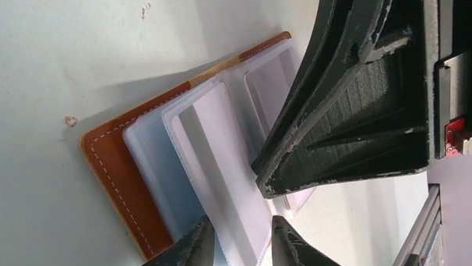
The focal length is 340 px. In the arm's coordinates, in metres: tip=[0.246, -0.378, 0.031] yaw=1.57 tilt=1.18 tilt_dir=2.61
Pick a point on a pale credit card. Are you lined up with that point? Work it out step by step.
Pale credit card: at (221, 165)
Spot straight below the gripper: (229, 222)
Gap right in the image ≈ -0.004 m
Gap up in the image ≈ 0.026 m
Image right, in the arm's axes = (cos(yaw), sin(yaw)) = (cos(1.57), sin(1.57)) = (0.001, 1.000)
Image up, in the arm's axes = (-sin(yaw), cos(yaw)) = (-1.000, 0.001)
Move = gap right × image right + gap up × image up = -0.004 × (0.001, 1.000) + 0.026 × (-1.000, 0.001) = (-0.026, -0.004) m
Target = tip + move = (0.246, -0.378) + (-0.026, -0.004) = (0.220, -0.382) m
Distance to move = √((-0.026)² + (-0.004)²) = 0.026 m
Lined up (within 0.02 m)? 0.026 ≥ 0.02, so no
